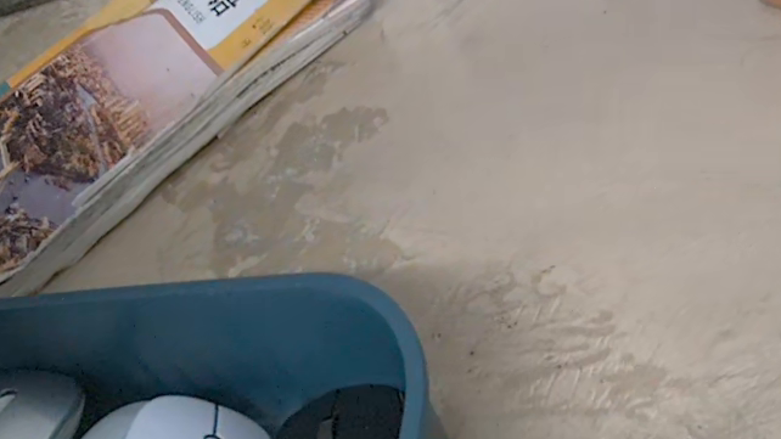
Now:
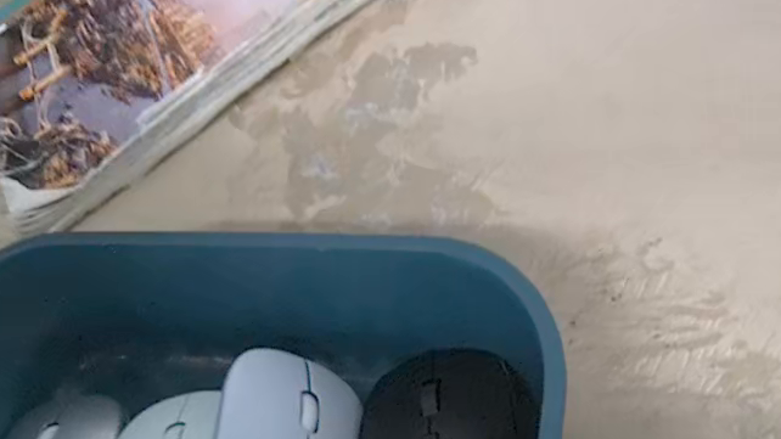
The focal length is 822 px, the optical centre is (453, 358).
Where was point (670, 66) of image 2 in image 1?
[563, 106]
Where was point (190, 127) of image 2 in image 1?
[124, 205]
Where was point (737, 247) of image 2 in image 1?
[625, 266]
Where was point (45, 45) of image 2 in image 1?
out of view
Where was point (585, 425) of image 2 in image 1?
out of view
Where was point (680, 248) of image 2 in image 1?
[572, 273]
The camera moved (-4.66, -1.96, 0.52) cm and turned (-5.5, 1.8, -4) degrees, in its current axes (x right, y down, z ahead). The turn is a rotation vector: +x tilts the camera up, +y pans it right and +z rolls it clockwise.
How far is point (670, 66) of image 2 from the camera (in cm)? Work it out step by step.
In image 1: (563, 106)
Lens distortion: small, but non-square pixels can throw off triangulation
Depth by eye ~ 35.2 cm
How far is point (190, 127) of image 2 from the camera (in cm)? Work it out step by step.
In image 1: (124, 205)
Lens distortion: small, but non-square pixels can throw off triangulation
Depth by eye ~ 41.0 cm
